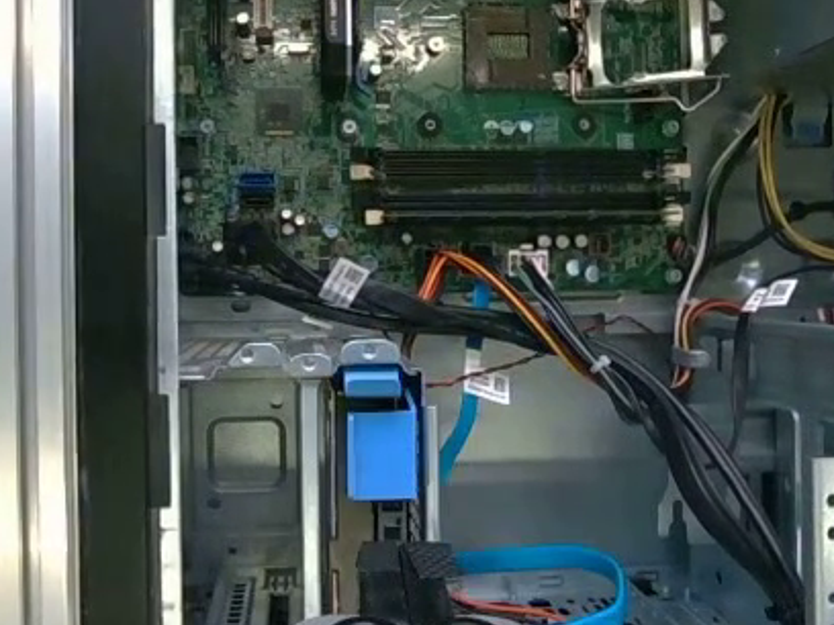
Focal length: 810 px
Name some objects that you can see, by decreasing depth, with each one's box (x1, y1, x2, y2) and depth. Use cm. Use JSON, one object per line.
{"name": "black power cable bundle", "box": [180, 225, 548, 353], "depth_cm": 33.8}
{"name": "blue plastic latch", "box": [343, 368, 419, 502], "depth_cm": 24.2}

